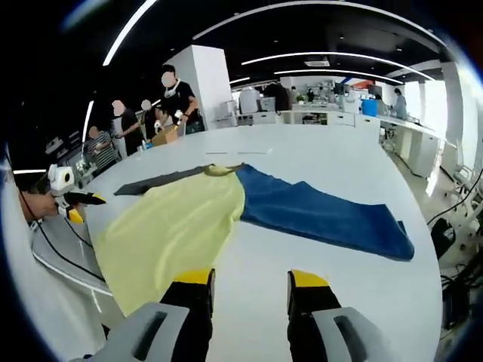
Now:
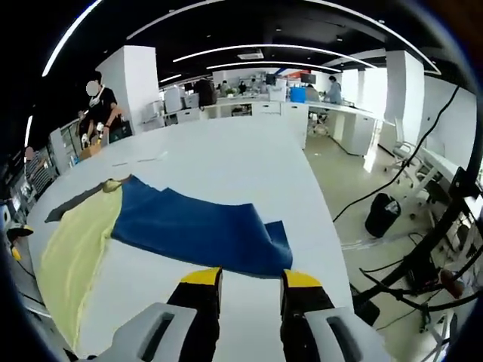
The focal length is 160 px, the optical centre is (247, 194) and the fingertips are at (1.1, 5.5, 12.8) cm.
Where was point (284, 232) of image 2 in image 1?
[405, 230]
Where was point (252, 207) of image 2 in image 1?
[386, 207]
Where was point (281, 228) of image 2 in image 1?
[403, 226]
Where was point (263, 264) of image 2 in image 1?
[399, 249]
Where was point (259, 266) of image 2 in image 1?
[396, 251]
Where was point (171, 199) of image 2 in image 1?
[305, 191]
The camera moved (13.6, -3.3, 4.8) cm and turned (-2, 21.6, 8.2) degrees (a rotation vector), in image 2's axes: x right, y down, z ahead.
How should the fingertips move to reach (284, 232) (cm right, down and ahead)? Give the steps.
Same point in image 1: (405, 230)
Lens distortion: too large to triangulate
Depth: about 19.6 cm
Right of the camera: about 4.8 cm
Down from the camera: about 4.9 cm
From the fingertips = (right, down, depth) - fingertips = (4.8, 4.9, 19.6) - (1.1, 5.5, 12.8) = (3.7, -0.6, 6.8) cm
Would the fingertips close on that exact spot? no
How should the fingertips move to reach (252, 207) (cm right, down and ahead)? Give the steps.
Same point in image 1: (386, 207)
Lens distortion: too large to triangulate
Depth: about 21.5 cm
Right of the camera = (x - centre x) * depth / focal length = (252 - 247) * 21.5 / 160 = 0.7 cm
Down from the camera = (y - centre y) * depth / focal length = (207 - 194) * 21.5 / 160 = 1.7 cm
From the fingertips = (right, down, depth) - fingertips = (0.7, 1.7, 21.5) - (1.1, 5.5, 12.8) = (-0.4, -3.8, 8.7) cm
Would the fingertips close on that exact spot? no
